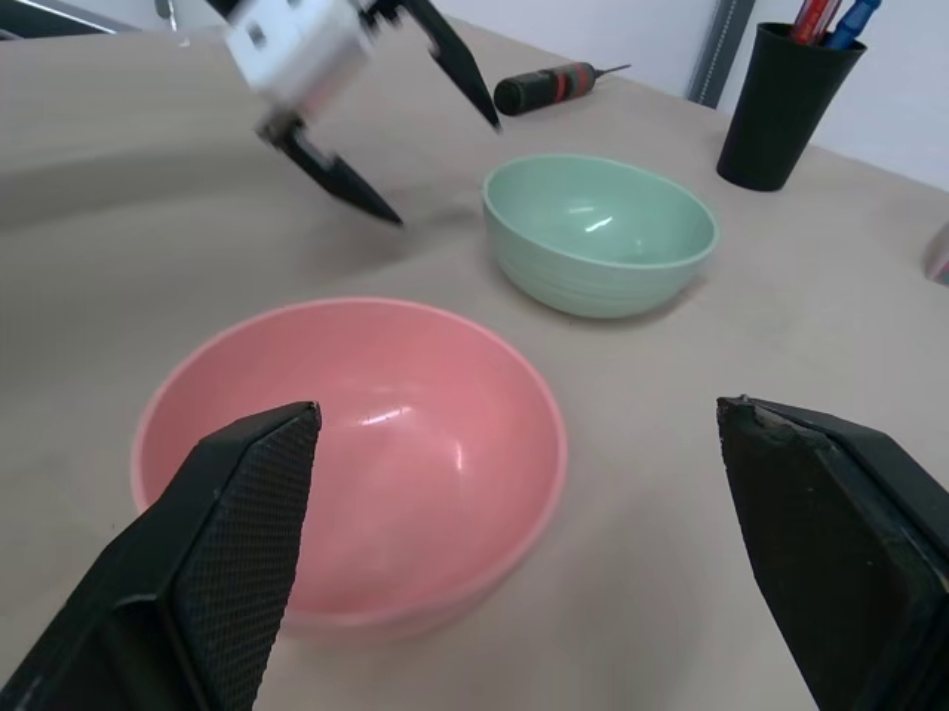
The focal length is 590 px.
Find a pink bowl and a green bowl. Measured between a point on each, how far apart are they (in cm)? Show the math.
Pink bowl: at (439, 470), depth ~ 24.4 cm
Green bowl: at (601, 237), depth ~ 38.8 cm
Offset in the image plane ~ 16.1 cm
Depth offset = 38.8 - 24.4 = 14.4 cm
Total distance = sqrt(offset in the image plane**2 + depth offset**2) = sqrt(16.1**2 + 14.4**2) = 21.6 cm
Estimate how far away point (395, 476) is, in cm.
23.9
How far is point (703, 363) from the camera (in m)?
0.321
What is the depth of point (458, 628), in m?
0.195
